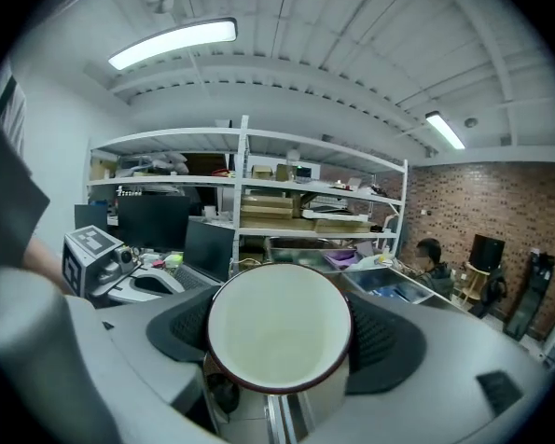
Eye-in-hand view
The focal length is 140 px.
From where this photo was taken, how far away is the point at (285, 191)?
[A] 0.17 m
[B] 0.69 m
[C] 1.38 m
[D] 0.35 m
C
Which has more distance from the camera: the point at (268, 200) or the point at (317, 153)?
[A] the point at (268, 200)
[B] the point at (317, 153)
B
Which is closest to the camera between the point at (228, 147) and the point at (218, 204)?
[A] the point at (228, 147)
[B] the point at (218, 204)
A
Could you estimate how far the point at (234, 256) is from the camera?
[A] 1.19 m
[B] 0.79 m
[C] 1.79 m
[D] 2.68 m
A
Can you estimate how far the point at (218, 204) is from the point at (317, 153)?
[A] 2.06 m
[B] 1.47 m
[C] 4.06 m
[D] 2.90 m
A
